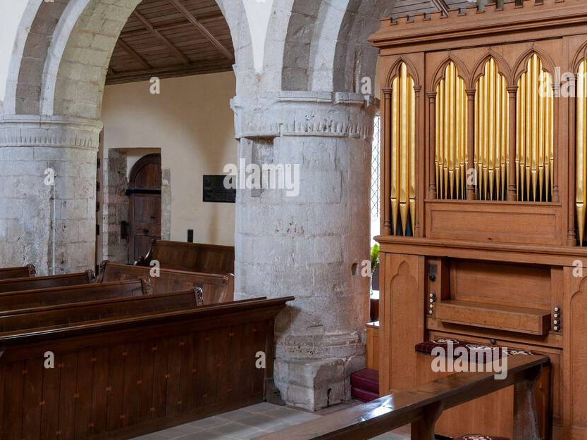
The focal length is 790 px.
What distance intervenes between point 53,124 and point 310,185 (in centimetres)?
383

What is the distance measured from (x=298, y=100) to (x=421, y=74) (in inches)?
44.6

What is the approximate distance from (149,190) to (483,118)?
886 cm

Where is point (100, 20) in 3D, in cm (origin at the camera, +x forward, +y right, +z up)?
(841, -209, 216)

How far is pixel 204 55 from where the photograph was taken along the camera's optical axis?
1137 centimetres

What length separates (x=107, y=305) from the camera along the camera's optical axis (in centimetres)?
573

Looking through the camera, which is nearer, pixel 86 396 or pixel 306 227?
pixel 86 396

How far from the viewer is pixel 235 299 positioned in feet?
20.7

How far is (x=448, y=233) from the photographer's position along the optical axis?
502 cm

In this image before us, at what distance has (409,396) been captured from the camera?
3413mm

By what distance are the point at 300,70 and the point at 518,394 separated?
2.95m

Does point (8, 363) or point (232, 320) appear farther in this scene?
point (232, 320)

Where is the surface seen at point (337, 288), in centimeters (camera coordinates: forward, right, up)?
(608, 33, -53)

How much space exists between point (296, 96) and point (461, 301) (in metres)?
1.97

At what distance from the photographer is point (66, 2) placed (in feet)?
27.3

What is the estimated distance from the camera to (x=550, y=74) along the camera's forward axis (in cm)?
457

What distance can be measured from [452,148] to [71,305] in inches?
111

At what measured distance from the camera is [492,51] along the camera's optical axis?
15.7 ft

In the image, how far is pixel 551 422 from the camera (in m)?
4.62

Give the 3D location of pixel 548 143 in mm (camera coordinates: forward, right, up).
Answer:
(4587, 1467, 439)

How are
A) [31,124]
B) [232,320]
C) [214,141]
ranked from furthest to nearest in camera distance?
[214,141] > [31,124] > [232,320]

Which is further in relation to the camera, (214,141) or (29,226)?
(214,141)

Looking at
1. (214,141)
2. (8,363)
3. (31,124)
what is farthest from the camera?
(214,141)
